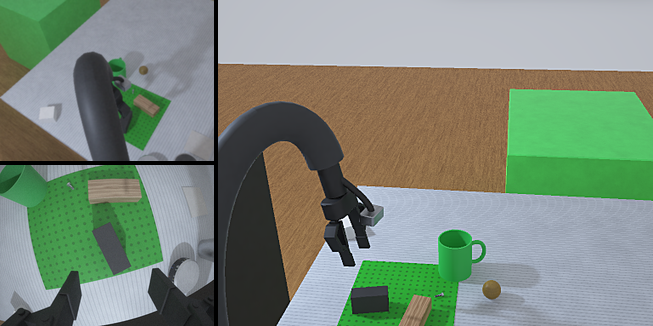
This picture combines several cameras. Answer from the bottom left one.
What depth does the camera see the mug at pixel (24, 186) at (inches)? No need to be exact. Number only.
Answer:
6
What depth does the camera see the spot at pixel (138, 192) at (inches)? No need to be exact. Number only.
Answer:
7
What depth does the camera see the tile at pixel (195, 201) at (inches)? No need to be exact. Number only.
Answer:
9
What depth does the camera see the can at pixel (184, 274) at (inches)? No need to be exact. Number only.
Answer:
8
